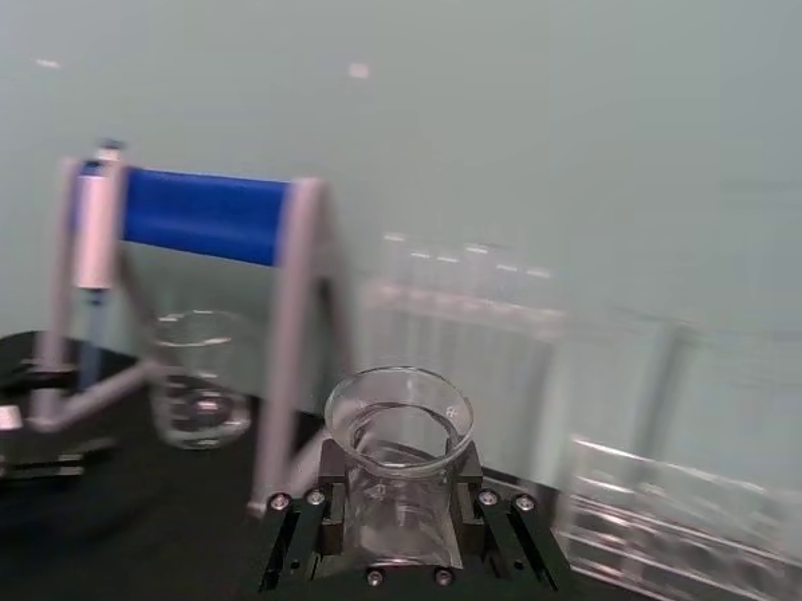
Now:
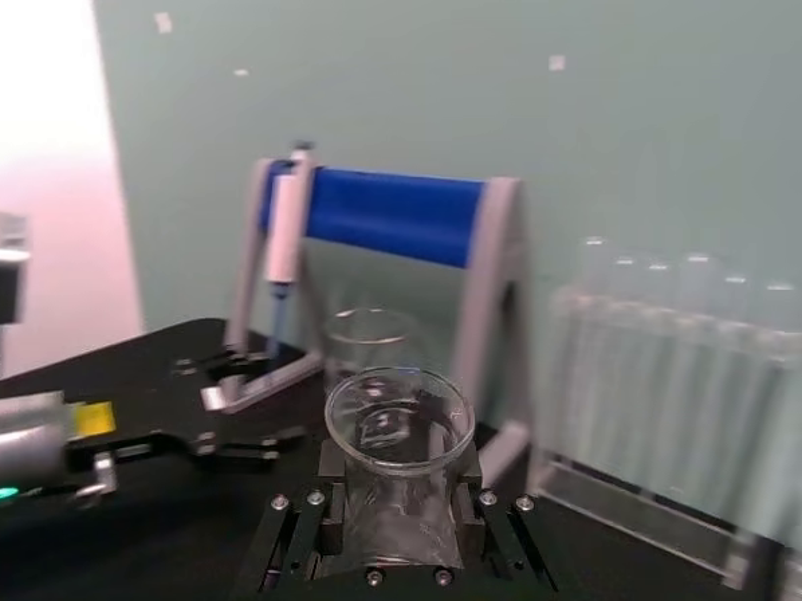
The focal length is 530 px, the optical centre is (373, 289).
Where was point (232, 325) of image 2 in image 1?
[47, 337]
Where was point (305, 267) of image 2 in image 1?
[125, 272]
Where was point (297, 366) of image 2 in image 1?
[124, 376]
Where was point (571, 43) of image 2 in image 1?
[370, 55]
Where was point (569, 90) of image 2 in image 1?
[371, 98]
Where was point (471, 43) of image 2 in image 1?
[281, 49]
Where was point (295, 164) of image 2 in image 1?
[103, 164]
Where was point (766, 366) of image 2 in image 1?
[539, 342]
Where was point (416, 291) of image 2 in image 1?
[245, 292]
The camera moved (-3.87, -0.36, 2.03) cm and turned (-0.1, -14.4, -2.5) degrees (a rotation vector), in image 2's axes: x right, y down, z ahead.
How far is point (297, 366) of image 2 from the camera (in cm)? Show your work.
Same point in image 1: (124, 376)
Lens distortion: small
Corrected for the turn = (124, 376) rotated by (0.1, 14.4, 2.5) degrees = (269, 361)
Disparity in x = 269 - 297 = -28 px
Pixels from centre = 269 - 373 = -104 px
Depth = (focal length × move right - pixels from centre × move ahead) / disparity = (530 × (-3.87) - (-104) × 2.03) / (-28) = (-2051.1 - (-211.12)) / (-28) = -1839.98 / (-28) = 65.7 cm
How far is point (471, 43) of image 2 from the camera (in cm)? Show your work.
Same point in image 1: (281, 49)
Lens distortion: small
Corrected for the turn = (281, 49) rotated by (0.1, 14.4, 2.5) degrees = (426, 49)
Disparity in x = 426 - 471 = -45 px
Pixels from centre = 426 - 373 = 53 px
Depth = (focal length × move right - pixels from centre × move ahead) / disparity = (530 × (-3.87) - 53 × 2.03) / (-45) = (-2051.1 - 107.59) / (-45) = -2158.69 / (-45) = 48.0 cm
